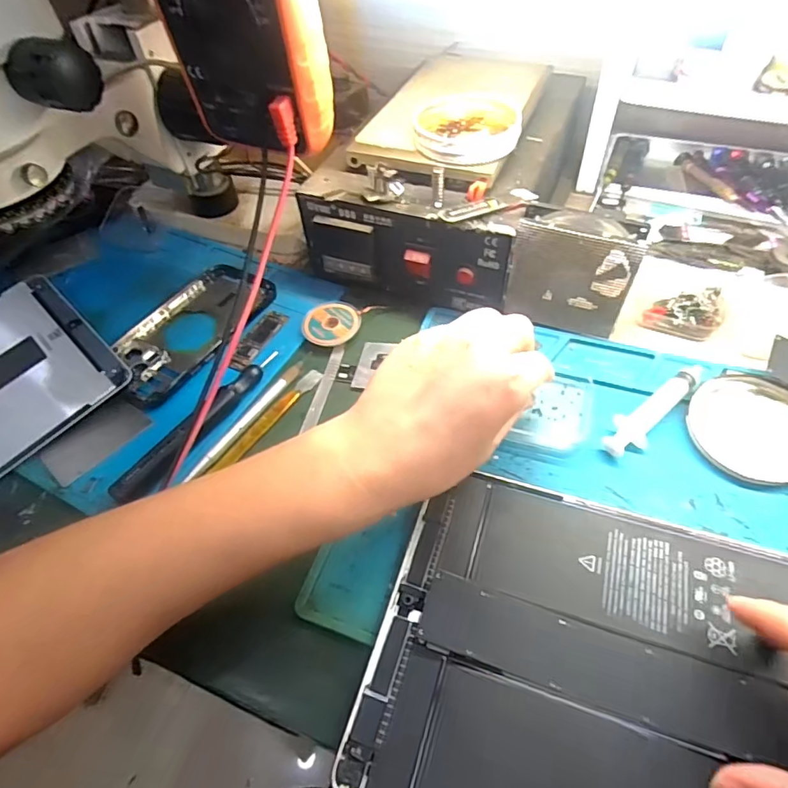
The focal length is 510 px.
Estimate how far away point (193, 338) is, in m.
0.397
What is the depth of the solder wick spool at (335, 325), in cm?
39.9
